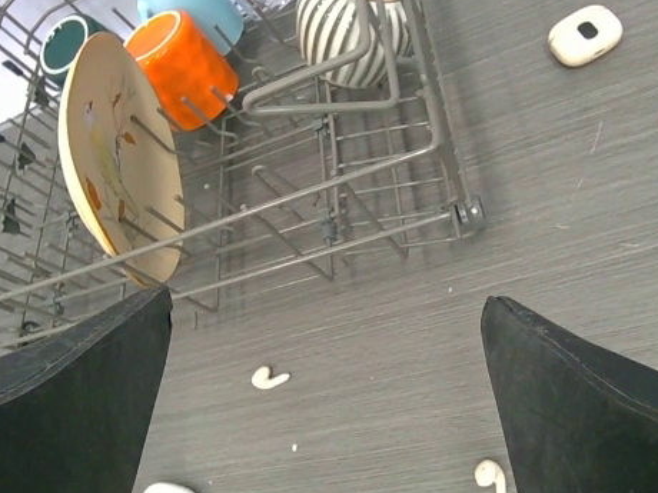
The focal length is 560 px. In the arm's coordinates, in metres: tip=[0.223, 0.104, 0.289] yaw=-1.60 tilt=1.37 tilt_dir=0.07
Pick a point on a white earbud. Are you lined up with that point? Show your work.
White earbud: pixel (489, 473)
Where the gripper would land, going straight down: (511, 445)
Error right in the image ≈ -0.013 m
Error up in the image ≈ -0.018 m
Image right, in the arm's axes = (cos(yaw), sin(yaw)) = (cos(-1.60), sin(-1.60)) = (-0.029, -1.000)
Image up, in the arm's axes = (-sin(yaw), cos(yaw)) = (1.000, -0.029)
Move = error right × image right + error up × image up = -0.013 × (-0.029, -1.000) + (-0.018) × (1.000, -0.029) = (-0.018, 0.014) m
Goal = tip + move = (0.223, 0.104) + (-0.018, 0.014) = (0.205, 0.118) m
Distance to move = √((-0.018)² + 0.014²) = 0.023 m
Lined up (within 0.02 m)? 0.023 ≥ 0.02, so no
